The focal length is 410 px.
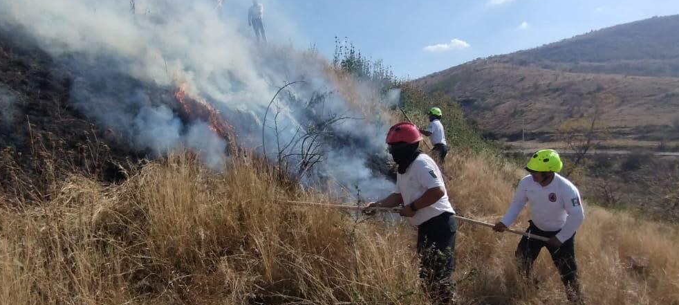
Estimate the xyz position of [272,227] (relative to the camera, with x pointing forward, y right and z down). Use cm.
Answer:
(323, -54, 60)

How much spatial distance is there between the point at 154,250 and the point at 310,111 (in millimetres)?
5661

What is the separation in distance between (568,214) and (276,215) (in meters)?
2.47

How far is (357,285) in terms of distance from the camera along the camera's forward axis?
8.65 ft

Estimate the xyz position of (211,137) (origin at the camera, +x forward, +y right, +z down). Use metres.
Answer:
(5.46, -1.75, -0.20)

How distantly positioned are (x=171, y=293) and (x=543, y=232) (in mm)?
3191

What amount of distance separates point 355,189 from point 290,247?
3195mm

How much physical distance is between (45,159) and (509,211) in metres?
4.20

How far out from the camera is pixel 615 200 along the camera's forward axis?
10.5 m

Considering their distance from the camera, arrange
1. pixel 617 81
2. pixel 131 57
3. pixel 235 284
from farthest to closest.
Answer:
pixel 617 81, pixel 131 57, pixel 235 284

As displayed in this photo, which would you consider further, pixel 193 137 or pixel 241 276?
pixel 193 137

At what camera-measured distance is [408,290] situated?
2.54 metres

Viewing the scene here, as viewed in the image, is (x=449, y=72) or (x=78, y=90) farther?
(x=449, y=72)

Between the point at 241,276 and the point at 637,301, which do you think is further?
the point at 637,301

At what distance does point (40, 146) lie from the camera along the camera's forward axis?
4.08 meters

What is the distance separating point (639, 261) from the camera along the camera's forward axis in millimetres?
4819

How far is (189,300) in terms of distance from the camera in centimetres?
259

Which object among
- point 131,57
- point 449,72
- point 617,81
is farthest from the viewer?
point 449,72

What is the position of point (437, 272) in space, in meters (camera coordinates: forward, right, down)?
(3.09, 0.72, 0.90)

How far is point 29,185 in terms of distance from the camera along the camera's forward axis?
136 inches

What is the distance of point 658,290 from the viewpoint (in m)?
4.02

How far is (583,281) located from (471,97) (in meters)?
47.7

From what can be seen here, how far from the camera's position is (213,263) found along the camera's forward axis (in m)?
2.95
